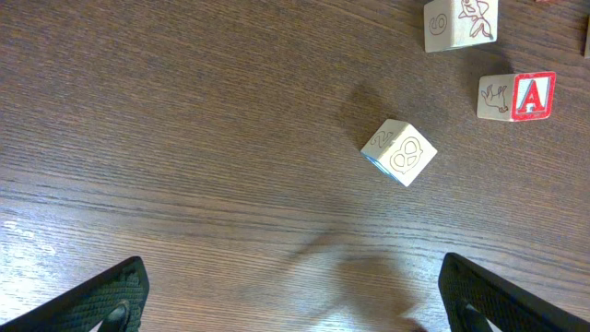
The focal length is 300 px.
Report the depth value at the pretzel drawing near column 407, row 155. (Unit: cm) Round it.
19 cm

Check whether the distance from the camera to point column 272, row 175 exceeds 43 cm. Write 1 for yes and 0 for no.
0

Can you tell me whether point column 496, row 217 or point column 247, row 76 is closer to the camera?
point column 247, row 76

